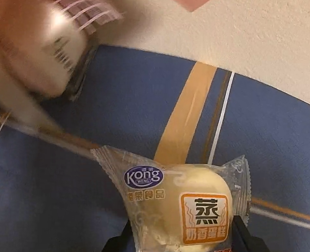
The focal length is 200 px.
[request] Tell me how far into the scene the spot at pixel <80, 93> sits, measured from the camera. I need it in cm. Leave out the unit.
[reply] 19.8
[request] So how far away from us is the spot at pixel <113, 130> in this picture, in cm? Leave out the unit.
[reply] 17.2
[request] what depth is the blue plaid cloth near <297, 157> at
I need it in cm. Leave out the unit.
[reply] 15.4
[request] Along the viewing direction, how far away is the spot at pixel <180, 198>, in cm? Leave out the unit.
[reply] 9.1
[request] Tell me the distance from the viewpoint to the spot at pixel <149, 127>. I need it in cm. Leave out the unit.
[reply] 17.2
[request] What is the distance between the camera and the spot at pixel <214, 87>, in cm? Leave out the unit.
[reply] 19.9
